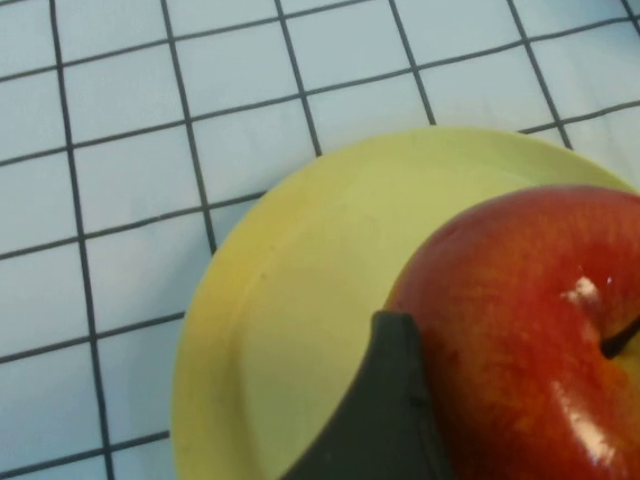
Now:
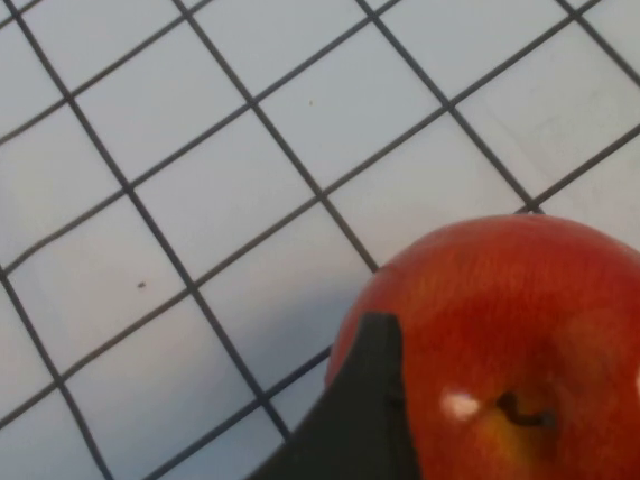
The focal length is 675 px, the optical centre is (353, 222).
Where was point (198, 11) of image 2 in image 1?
out of view
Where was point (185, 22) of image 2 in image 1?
out of view
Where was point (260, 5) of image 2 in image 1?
out of view
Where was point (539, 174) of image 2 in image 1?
out of view
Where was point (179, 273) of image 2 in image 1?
out of view
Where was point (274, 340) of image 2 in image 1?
out of view
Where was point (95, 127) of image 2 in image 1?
out of view
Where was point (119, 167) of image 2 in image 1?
out of view
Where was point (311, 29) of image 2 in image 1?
out of view
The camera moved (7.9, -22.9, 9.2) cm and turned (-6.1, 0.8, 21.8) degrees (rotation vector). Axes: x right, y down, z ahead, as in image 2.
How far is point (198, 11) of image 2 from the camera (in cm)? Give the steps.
Same point in image 1: out of view, so can't triangulate
Depth ≈ 22.0 cm
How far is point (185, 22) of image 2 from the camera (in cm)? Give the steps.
Same point in image 1: out of view, so can't triangulate
Depth ≈ 22.0 cm
